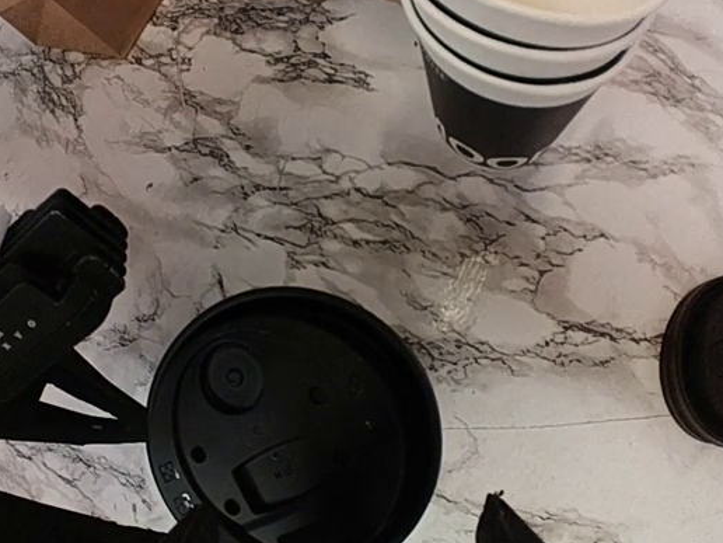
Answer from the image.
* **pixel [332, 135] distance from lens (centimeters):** 25.9
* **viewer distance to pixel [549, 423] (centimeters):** 22.0
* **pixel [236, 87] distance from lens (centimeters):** 27.3
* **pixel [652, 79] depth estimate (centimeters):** 24.0
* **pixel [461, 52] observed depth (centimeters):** 13.8
